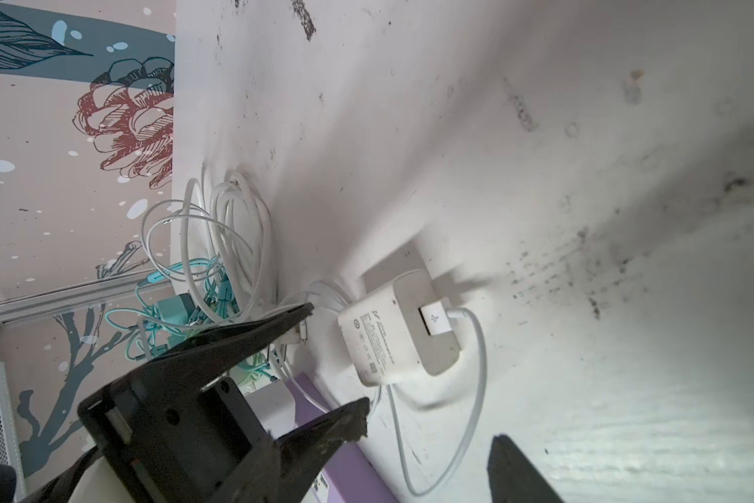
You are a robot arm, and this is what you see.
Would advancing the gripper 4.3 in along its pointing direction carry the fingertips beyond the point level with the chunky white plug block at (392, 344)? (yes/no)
Yes.
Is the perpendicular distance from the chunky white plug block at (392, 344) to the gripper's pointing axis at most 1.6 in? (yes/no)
Yes.
